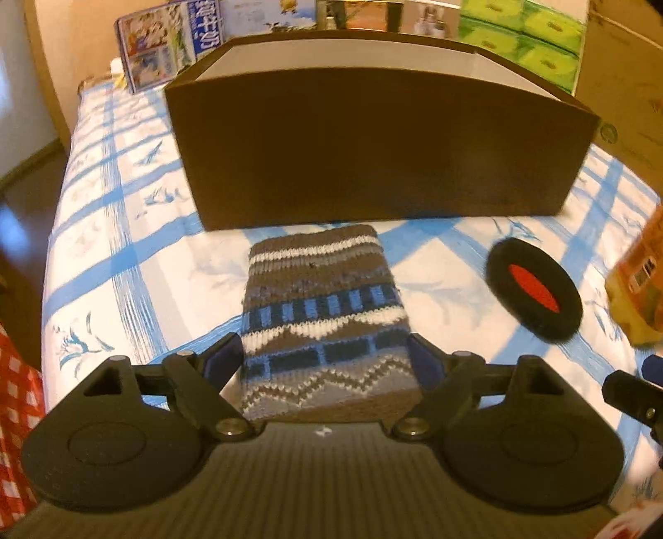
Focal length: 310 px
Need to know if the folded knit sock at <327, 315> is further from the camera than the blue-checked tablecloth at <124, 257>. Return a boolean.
false

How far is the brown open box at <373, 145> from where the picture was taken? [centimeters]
18.6 centimeters or so.

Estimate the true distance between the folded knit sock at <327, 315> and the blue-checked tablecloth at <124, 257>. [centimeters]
Estimated: 17.9 centimeters.

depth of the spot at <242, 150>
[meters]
The depth is 0.182 meters.

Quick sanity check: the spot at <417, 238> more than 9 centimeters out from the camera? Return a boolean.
true

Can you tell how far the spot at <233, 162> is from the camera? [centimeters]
Looks like 18.8 centimeters.

